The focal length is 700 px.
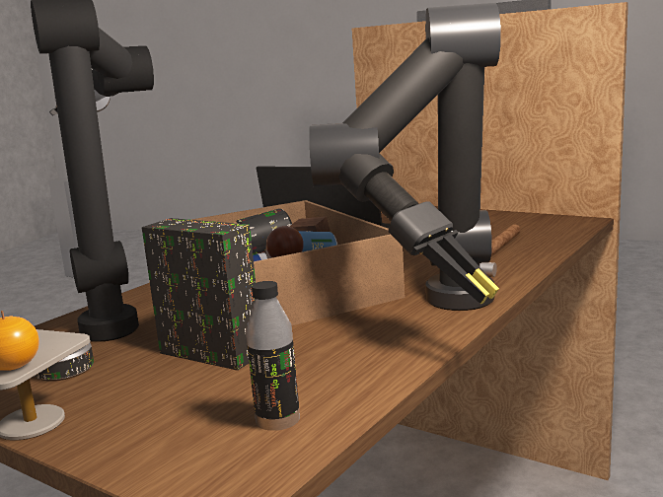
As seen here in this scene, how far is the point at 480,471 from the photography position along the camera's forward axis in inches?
78.04

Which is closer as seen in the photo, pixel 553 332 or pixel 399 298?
pixel 399 298

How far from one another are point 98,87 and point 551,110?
42.59 inches

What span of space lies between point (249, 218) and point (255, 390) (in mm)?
644

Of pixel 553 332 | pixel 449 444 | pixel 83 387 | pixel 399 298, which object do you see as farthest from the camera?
pixel 449 444

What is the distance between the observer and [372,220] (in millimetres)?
1555

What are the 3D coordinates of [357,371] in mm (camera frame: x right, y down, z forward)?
(37, 172, 986)

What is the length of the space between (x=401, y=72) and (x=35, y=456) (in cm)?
69.2

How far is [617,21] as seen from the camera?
159.6 centimetres

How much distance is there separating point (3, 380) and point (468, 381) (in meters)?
1.508

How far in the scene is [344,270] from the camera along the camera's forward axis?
119.7cm

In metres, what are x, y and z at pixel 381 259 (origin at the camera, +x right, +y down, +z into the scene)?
(0.087, 0.020, 1.227)

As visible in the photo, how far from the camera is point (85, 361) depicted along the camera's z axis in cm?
104.4

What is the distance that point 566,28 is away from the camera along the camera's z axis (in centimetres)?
166.3

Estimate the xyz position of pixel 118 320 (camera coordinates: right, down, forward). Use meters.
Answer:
(-0.349, 0.119, 1.163)

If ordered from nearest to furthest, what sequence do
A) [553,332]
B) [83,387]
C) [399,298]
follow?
[83,387] < [399,298] < [553,332]

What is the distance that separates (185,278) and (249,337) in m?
0.237

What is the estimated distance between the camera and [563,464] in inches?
77.30

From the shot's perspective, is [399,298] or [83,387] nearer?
[83,387]

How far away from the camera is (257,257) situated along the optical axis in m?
1.413

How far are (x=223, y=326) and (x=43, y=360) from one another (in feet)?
0.813

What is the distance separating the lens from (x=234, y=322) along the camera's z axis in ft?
3.282

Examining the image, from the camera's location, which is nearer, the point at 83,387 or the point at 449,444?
the point at 83,387
